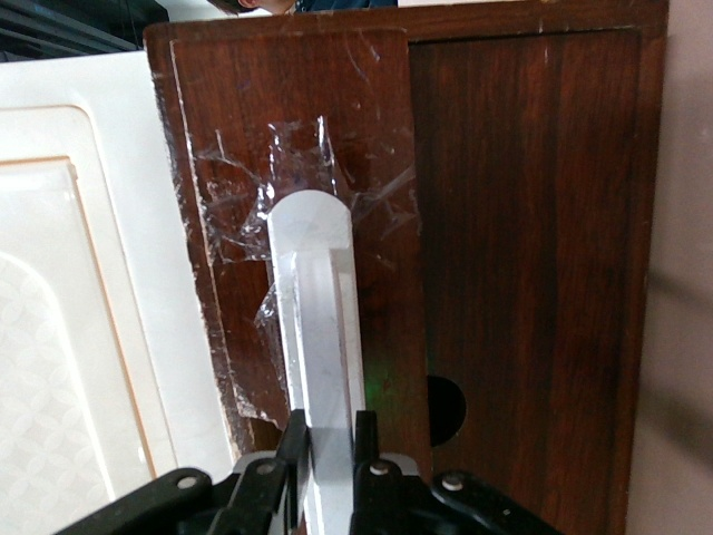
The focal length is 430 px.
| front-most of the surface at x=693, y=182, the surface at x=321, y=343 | The surface at x=321, y=343 |
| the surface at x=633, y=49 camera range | 7 inches |
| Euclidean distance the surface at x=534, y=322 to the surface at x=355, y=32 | 6 inches |
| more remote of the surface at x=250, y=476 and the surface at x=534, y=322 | The surface at x=534, y=322 |
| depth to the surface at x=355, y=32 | 6 inches |
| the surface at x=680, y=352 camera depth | 8 inches |
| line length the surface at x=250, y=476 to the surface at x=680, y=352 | 8 inches |
